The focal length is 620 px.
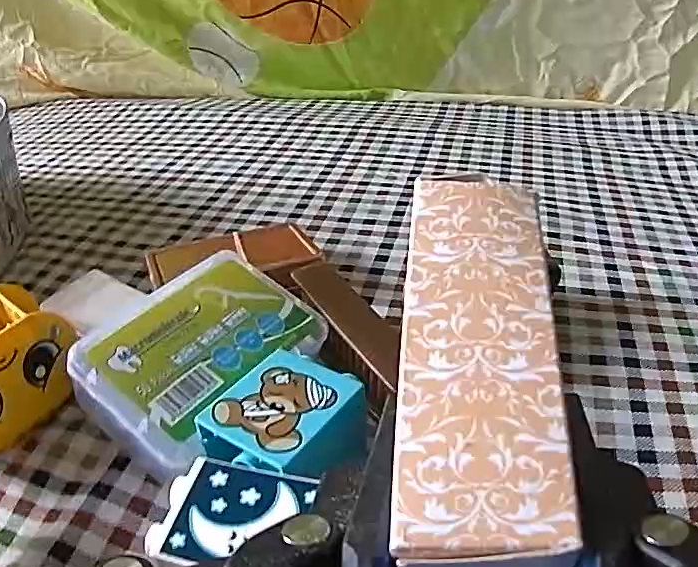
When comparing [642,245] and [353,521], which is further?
[642,245]

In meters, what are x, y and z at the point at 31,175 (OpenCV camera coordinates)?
(-0.238, -0.074, 0.406)

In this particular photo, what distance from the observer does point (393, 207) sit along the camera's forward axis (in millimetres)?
338

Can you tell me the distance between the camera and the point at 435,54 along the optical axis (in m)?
0.483

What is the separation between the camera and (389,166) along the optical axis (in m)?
0.389

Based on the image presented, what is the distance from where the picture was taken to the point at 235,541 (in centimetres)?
12.7

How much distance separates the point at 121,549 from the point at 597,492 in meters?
0.135

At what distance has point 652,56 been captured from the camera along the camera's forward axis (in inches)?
17.39

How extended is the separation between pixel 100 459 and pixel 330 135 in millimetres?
311

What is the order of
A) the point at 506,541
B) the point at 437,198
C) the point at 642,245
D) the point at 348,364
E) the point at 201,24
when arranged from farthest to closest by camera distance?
1. the point at 201,24
2. the point at 642,245
3. the point at 348,364
4. the point at 437,198
5. the point at 506,541

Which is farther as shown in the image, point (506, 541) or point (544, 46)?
point (544, 46)

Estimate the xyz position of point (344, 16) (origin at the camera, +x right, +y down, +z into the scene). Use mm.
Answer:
(-10, -217, 472)

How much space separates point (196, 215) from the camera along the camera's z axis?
13.27 inches

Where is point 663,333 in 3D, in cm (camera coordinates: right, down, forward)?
(12.9, 2.2, 23.0)

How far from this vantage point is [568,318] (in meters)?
0.244

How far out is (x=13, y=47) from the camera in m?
0.530

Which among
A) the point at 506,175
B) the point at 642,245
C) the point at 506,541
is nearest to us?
the point at 506,541

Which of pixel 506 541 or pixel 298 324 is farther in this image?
pixel 298 324

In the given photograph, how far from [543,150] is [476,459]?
0.369 meters

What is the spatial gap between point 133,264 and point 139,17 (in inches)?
12.70

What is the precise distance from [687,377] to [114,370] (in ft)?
0.658

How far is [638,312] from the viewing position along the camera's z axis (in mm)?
245
